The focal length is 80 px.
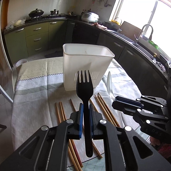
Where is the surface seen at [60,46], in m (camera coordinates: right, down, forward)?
(-0.587, -0.922, 1.679)

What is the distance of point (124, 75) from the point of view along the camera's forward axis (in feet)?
1.461

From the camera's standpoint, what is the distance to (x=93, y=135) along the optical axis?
2.61 inches

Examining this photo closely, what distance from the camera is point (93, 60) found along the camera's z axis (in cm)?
20.7

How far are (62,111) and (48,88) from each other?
105 millimetres

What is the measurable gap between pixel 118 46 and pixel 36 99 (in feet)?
3.214

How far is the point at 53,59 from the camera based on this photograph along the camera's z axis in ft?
1.300

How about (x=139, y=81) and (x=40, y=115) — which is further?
(x=139, y=81)

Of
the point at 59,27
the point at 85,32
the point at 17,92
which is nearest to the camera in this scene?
the point at 17,92

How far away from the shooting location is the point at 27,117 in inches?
7.79

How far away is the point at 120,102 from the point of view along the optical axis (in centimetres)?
13.1

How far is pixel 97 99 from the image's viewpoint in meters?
0.302

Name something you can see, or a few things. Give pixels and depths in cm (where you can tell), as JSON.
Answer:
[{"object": "black plastic fork", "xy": [84, 89], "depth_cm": 12.9}, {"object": "clear spoon", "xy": [109, 85]}, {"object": "white caddy", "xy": [73, 63], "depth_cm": 19.6}]

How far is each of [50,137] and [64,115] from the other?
0.184 metres

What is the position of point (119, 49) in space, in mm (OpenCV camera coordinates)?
(411, -435, 856)

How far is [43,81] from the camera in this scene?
0.299 metres

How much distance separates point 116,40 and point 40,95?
0.971m

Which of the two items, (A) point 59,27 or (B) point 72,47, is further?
(A) point 59,27
